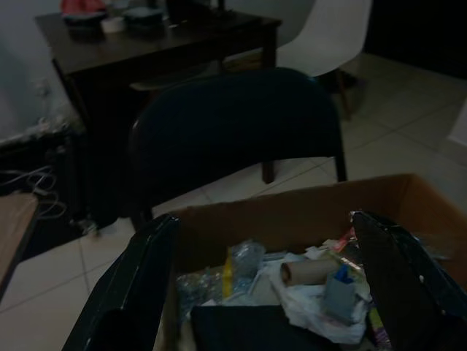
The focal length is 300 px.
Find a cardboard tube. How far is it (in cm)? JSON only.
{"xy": [309, 272], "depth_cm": 50.2}
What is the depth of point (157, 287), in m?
0.085
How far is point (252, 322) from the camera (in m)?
0.439
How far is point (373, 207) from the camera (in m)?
0.568
